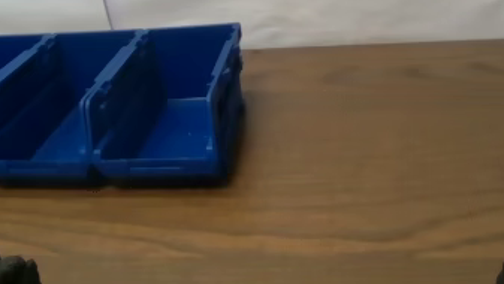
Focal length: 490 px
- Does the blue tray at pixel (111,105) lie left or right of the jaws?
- Left
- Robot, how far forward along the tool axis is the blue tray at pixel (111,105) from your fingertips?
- 27.6 cm
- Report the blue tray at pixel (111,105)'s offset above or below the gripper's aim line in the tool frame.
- 10.9 cm down
